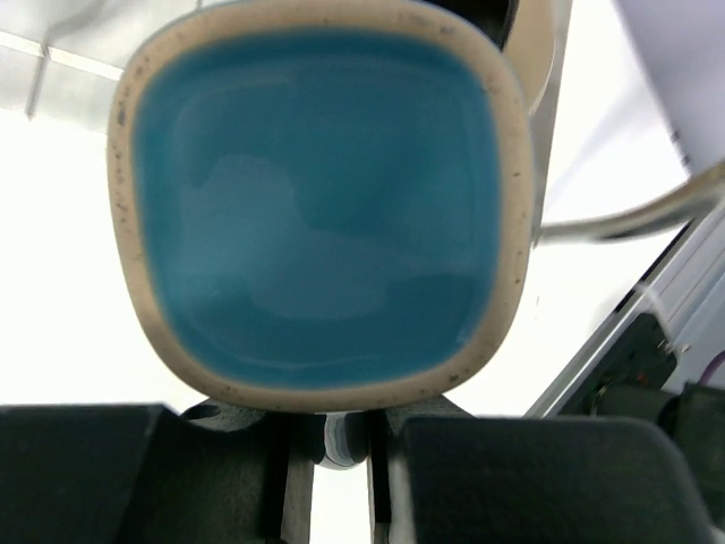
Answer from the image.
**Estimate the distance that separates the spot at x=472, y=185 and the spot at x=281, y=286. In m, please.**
Approx. 0.034m.

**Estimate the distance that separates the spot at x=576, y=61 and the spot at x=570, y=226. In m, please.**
Approx. 0.214m.

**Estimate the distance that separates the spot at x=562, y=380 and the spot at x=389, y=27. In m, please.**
Approx. 0.380m.

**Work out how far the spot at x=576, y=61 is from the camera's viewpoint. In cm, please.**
Approx. 37.8cm.

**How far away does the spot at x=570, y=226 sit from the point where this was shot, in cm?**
Approx. 24.8cm.

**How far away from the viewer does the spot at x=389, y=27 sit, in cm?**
Approx. 6.2cm.

